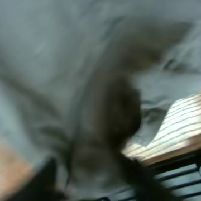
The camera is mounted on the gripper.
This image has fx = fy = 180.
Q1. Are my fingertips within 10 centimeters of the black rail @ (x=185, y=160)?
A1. Nope.

